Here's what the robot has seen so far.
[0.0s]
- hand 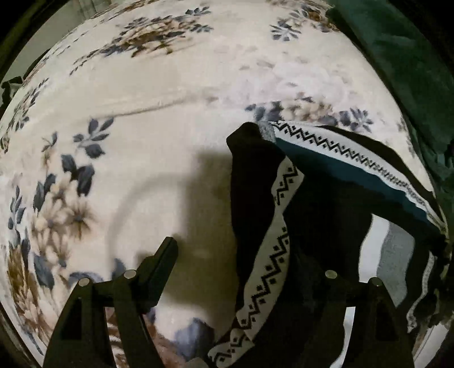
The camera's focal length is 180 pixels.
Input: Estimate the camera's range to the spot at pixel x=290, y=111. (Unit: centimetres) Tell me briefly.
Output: It's about 13.7 centimetres away.
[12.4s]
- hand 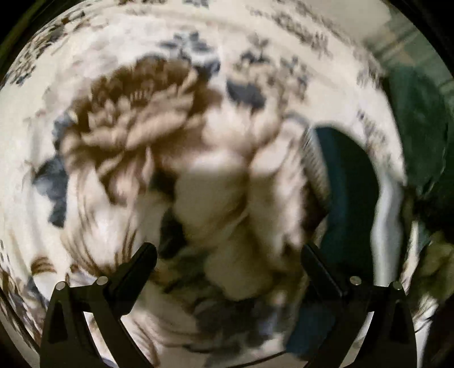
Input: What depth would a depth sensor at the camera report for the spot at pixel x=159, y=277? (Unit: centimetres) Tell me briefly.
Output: I'd estimate 13.9 centimetres.
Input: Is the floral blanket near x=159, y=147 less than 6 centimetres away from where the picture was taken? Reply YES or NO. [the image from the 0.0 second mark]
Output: NO
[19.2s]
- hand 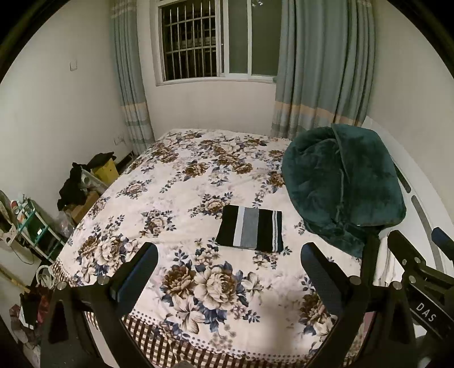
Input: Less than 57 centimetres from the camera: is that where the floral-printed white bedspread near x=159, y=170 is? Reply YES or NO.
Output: NO
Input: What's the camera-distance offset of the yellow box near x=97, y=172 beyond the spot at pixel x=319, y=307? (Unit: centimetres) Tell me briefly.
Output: Approximately 102.9 centimetres.
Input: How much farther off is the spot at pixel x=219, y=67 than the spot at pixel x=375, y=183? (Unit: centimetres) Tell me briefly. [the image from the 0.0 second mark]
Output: Something like 3.4 centimetres.
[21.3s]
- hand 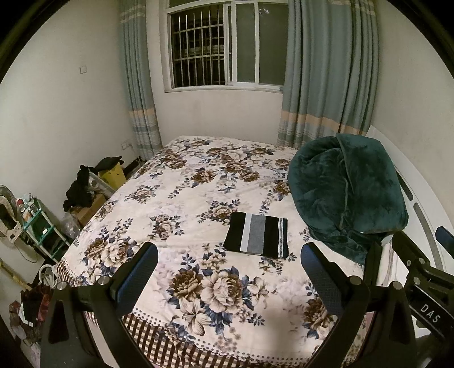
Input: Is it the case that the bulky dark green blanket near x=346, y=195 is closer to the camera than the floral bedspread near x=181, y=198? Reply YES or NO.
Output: YES
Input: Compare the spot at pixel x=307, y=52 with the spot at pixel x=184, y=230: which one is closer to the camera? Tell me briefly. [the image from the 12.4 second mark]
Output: Should be the spot at pixel x=184, y=230.
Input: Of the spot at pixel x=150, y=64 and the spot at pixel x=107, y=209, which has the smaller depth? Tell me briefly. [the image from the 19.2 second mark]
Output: It looks like the spot at pixel x=107, y=209 is nearer.
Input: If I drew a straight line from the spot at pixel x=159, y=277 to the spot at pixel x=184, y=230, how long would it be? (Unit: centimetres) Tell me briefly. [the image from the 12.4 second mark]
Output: Estimated: 5.2 centimetres.
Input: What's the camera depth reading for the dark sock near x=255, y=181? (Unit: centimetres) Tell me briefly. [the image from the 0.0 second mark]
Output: Roughly 9.9 centimetres.
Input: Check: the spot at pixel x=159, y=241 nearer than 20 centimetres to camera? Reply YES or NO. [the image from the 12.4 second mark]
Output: YES
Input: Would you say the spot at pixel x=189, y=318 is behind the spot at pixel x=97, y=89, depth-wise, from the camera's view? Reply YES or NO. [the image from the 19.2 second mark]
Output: NO
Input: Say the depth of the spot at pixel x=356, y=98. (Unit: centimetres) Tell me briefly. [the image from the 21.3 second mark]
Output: Depth: 107.6 centimetres.
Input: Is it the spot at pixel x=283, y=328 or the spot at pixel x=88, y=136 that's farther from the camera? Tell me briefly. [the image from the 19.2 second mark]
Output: It's the spot at pixel x=88, y=136.
